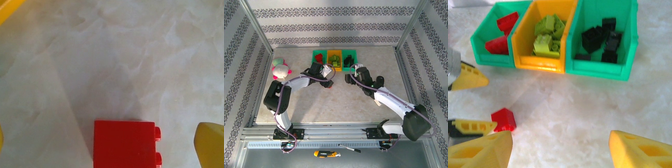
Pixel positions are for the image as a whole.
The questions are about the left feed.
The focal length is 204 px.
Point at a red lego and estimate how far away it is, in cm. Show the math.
Pixel: (125, 147)
Opposite edges: (93, 147), (155, 149)
Apparent size = √((155 − 93)² + (149 − 147)²) = 62 px
Actual size ≈ 3.8 cm
Distance from the camera = focal length × actual size ÷ apparent size = 204 × 3.8 ÷ 62 = 12.5 cm
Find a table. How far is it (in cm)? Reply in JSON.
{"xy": [167, 25], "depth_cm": 18.0}
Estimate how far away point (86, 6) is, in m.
0.184
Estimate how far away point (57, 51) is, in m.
0.172
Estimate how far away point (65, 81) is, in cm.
16.6
